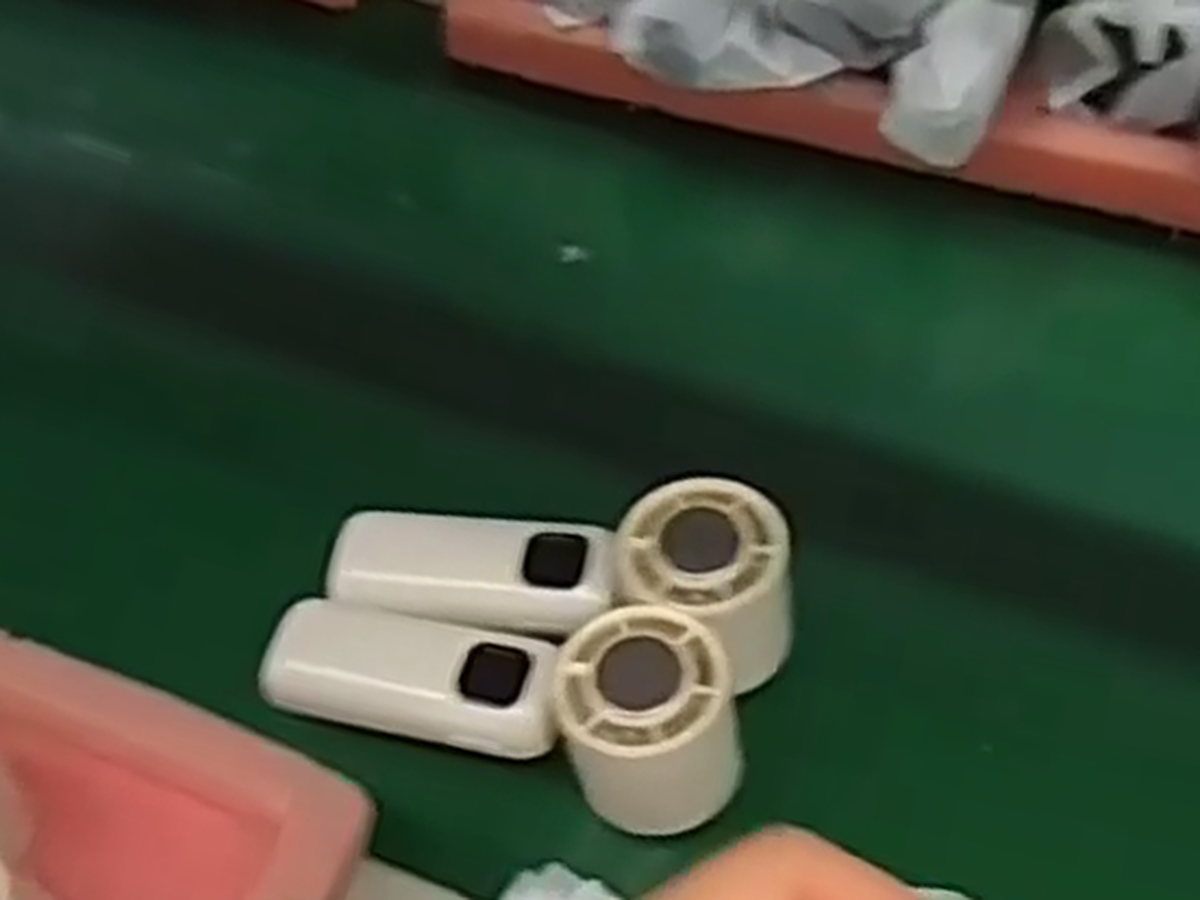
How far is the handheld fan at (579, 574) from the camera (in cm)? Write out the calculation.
Endpoints: (339, 527), (792, 629)
Real span ≈ 15.6 cm
Apparent span = √((792 - 339)² + (629 - 527)²) = 464 px
Focal length ≈ 1520 px
Distance from the camera = focal length × real span / apparent span = 1520 × 15.6 / 464 = 51.1 cm
